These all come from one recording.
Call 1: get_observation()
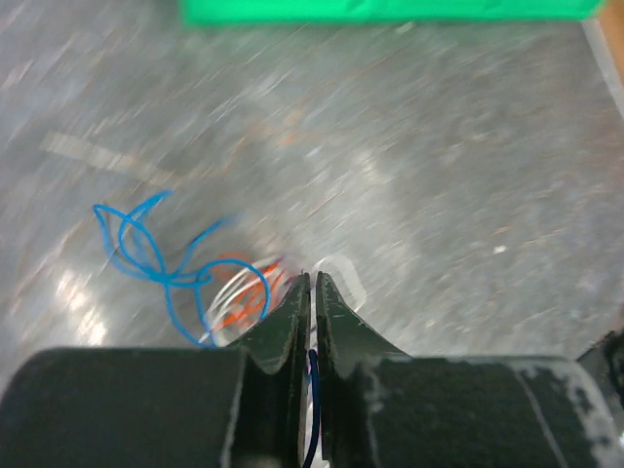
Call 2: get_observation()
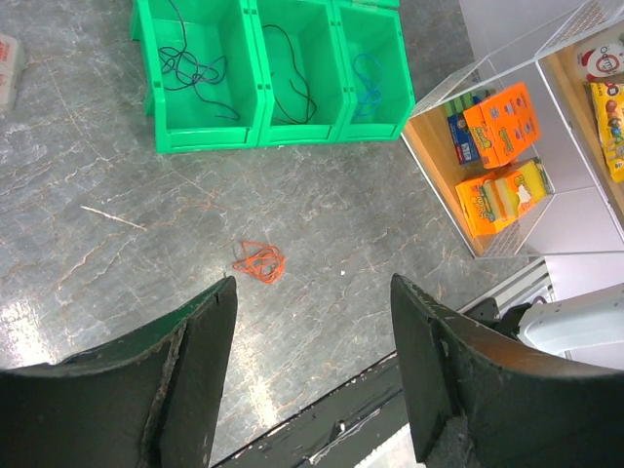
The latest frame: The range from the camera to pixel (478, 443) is 3 in.
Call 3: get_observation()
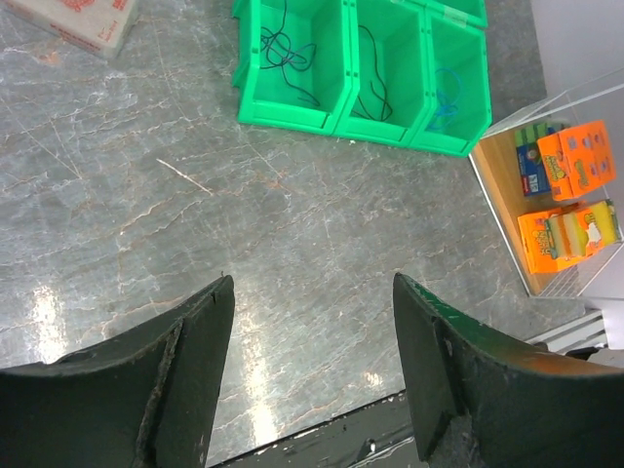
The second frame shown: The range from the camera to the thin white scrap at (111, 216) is 17 in.
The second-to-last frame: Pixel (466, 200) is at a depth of 27 in.
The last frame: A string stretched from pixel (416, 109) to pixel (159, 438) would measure 20 in.
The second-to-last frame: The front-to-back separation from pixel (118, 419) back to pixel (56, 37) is 14 in.
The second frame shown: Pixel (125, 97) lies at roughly 17 in from the camera.
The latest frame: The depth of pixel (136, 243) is 15 in.
